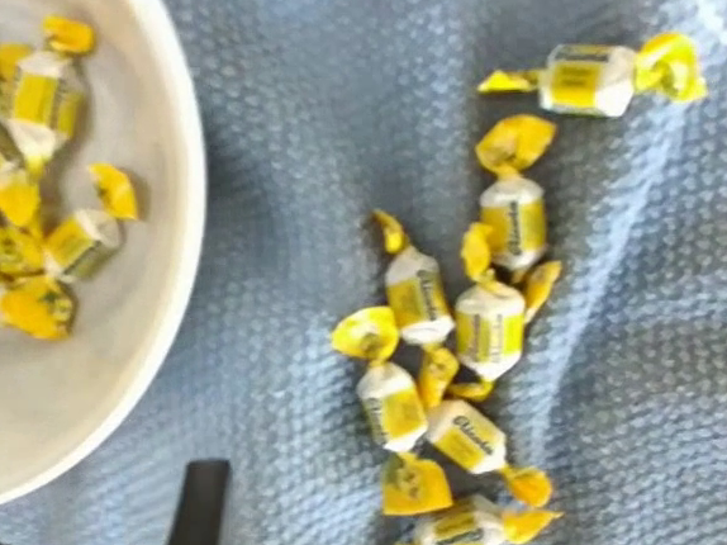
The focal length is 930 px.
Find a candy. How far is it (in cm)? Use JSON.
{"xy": [590, 81], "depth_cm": 22.7}
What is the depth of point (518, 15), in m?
0.242
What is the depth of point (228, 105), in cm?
25.3
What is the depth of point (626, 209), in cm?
24.4
